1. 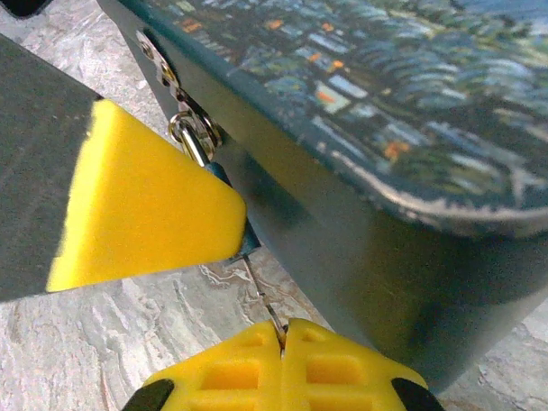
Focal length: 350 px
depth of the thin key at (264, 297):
14.9 centimetres.
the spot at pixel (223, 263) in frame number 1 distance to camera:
17.1 centimetres.
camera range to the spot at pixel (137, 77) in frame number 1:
30.2 centimetres.
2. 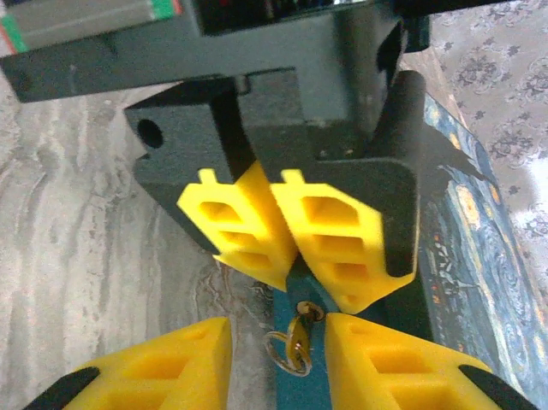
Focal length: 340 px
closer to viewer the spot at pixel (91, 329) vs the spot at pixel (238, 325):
The spot at pixel (91, 329).
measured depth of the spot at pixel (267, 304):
16.2 centimetres.
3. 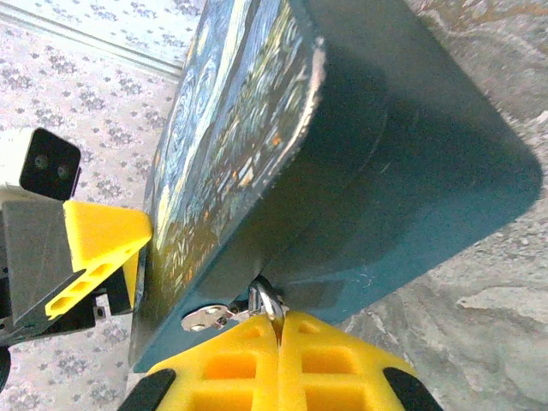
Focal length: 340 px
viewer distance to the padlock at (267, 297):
9.0 centimetres.
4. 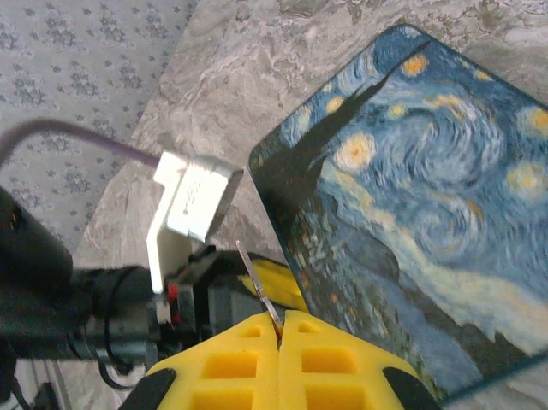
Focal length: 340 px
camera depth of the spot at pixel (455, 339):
12.1 centimetres.
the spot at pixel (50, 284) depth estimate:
17.8 centimetres.
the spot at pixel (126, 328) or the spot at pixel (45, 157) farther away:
The spot at pixel (45, 157).
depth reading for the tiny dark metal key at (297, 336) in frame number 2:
9.3 centimetres.
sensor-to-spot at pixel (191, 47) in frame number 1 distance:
7.9 centimetres.
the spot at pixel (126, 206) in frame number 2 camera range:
13.6 centimetres.
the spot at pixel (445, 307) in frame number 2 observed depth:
11.2 centimetres.
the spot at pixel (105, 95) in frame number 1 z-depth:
31.5 centimetres.
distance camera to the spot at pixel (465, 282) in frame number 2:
12.7 centimetres.
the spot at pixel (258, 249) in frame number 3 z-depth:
7.8 centimetres.
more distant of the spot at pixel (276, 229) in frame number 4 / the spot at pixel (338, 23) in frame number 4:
The spot at pixel (338, 23) in frame number 4.
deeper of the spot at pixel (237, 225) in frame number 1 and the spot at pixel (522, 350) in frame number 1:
The spot at pixel (522, 350) in frame number 1.
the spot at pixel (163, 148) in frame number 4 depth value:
51.1 centimetres.
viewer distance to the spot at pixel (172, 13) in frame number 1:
9.0 centimetres.
